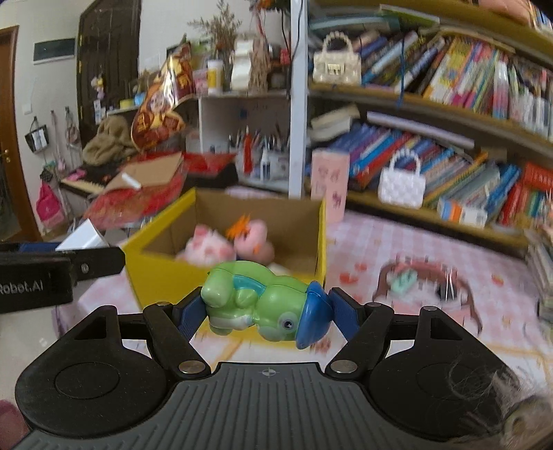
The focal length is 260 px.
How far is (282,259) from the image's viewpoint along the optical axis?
0.465 meters

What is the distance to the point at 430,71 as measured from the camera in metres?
0.470

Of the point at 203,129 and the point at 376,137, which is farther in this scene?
the point at 203,129

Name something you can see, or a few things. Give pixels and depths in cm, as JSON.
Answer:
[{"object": "green plastic frog toy", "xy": [256, 305], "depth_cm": 12.6}, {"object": "pink checked tablecloth", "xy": [397, 239], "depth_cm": 53.7}]

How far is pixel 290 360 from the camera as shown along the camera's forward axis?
278mm

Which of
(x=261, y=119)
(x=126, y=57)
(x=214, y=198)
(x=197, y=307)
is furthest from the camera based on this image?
(x=126, y=57)

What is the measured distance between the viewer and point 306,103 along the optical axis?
0.617 meters

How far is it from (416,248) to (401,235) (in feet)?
0.200

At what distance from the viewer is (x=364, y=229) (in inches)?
22.73

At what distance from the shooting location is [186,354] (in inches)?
2.41

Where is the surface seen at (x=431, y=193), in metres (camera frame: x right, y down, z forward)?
(0.442, -0.101, 0.594)

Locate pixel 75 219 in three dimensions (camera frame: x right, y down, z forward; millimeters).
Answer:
(-1847, -102, 1972)

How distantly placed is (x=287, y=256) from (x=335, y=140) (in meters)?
0.412

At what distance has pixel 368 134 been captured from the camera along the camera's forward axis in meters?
0.638

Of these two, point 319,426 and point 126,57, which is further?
point 126,57

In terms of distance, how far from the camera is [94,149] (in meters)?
1.015

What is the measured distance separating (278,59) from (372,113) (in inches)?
14.20

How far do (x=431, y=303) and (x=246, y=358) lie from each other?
303mm
